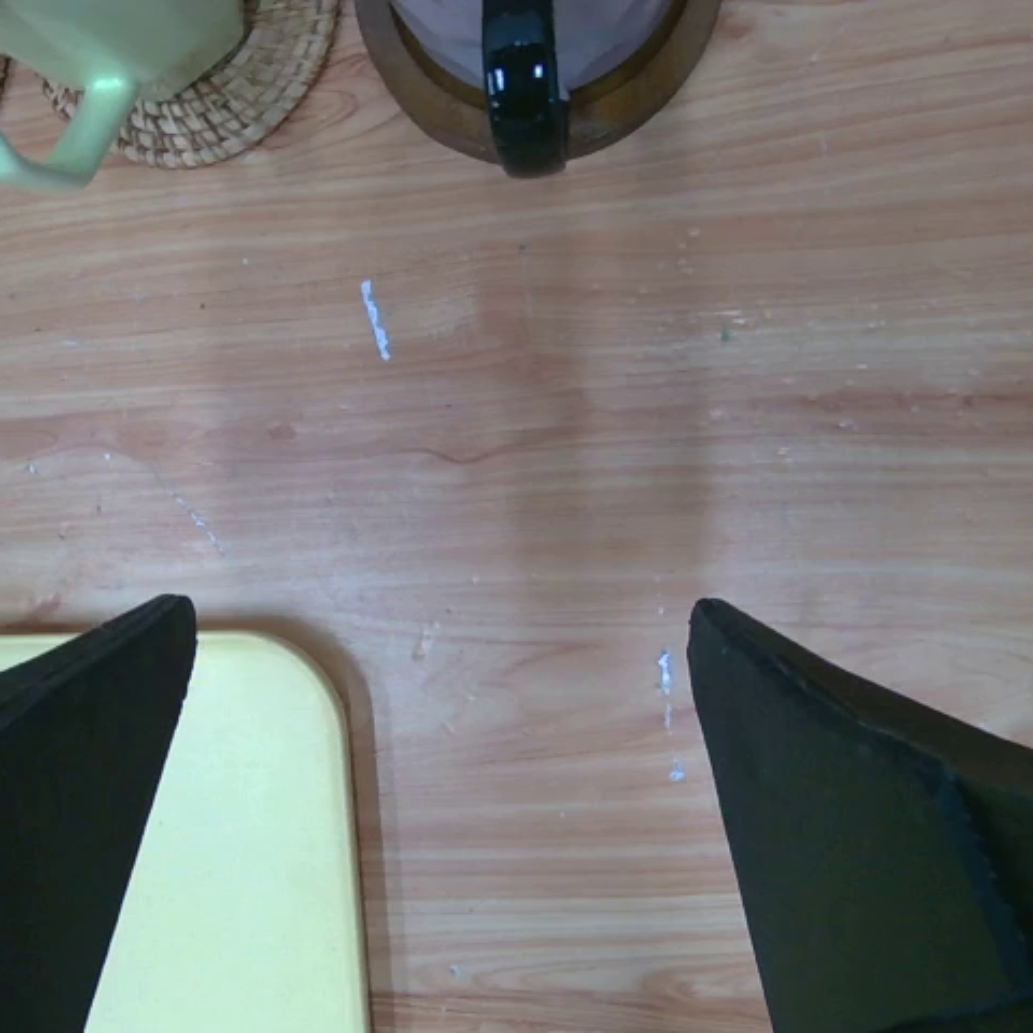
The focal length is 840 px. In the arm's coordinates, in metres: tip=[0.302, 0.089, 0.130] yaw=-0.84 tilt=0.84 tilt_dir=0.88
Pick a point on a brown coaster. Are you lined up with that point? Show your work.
Brown coaster: at (257, 85)
Where the gripper would land if lowered straight down: (512, 558)
Error right in the picture ~ -0.080 m
Error up in the picture ~ 0.149 m
Picture right, in the arm's axes = (cos(yaw), sin(yaw)) = (cos(-0.84), sin(-0.84)) = (0.667, -0.745)
Picture up, in the arm's axes = (-sin(yaw), cos(yaw)) = (0.745, 0.667)
Move = error right * picture right + error up * picture up = -0.080 * (0.667, -0.745) + 0.149 * (0.745, 0.667) = (0.058, 0.159) m
New position = tip + move = (0.302, 0.089) + (0.058, 0.159) = (0.360, 0.248) m
Length of the move = sqrt(0.058**2 + 0.159**2) = 0.169 m
Lined up (within 0.02 m)? 0.169 >= 0.02, so no
